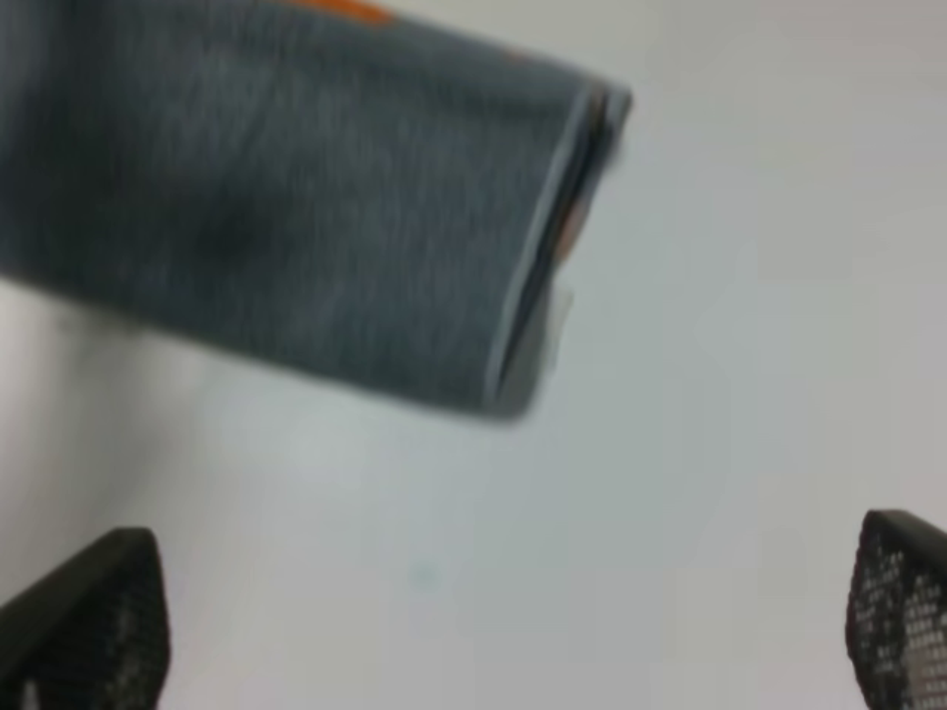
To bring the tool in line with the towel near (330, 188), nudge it left.
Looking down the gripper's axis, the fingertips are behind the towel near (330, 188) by 31 centimetres.
